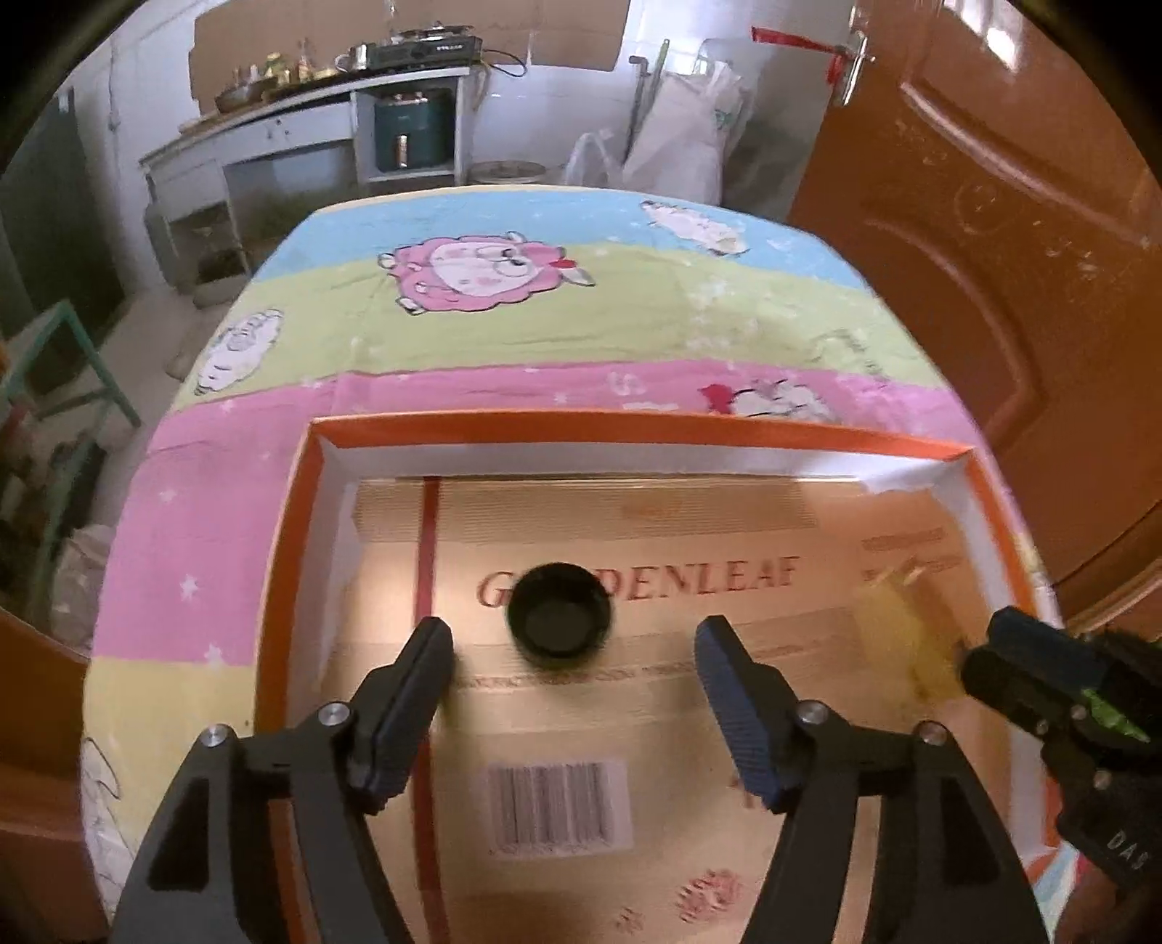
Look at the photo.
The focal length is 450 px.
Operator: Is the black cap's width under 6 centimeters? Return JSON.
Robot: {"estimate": true}
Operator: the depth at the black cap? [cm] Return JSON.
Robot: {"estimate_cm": 12.5}
